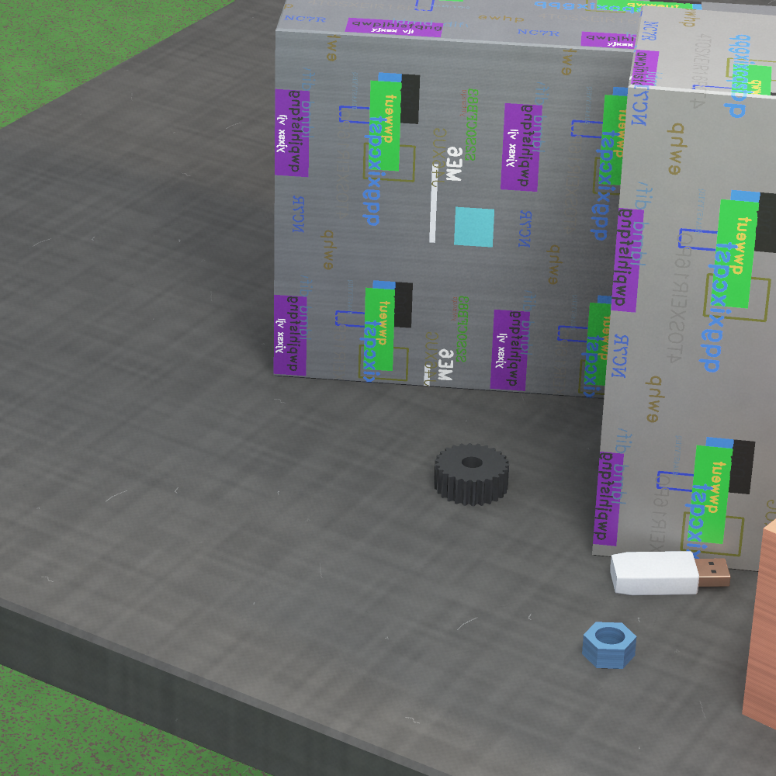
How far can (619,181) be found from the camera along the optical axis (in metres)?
1.030

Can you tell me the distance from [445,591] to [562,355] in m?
0.152

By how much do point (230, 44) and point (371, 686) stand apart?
0.568 meters

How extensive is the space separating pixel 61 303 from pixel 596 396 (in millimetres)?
237

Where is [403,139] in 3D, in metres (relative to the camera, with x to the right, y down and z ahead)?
(0.006, -0.097, 1.029)

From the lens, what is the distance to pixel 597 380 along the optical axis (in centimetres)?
107.4

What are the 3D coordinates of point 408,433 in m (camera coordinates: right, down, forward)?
(0.008, 0.018, 1.051)

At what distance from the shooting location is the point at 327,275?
1062 millimetres

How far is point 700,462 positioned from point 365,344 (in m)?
0.180

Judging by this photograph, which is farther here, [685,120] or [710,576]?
[710,576]

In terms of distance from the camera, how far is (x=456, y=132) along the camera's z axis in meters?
1.026

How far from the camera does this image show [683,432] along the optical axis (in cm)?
94.7

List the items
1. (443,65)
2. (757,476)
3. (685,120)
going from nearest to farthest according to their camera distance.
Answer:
(685,120), (757,476), (443,65)

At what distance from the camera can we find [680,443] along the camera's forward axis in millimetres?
949

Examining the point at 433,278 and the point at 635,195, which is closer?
the point at 635,195

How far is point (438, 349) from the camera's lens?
3.524ft

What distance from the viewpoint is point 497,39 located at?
1008mm
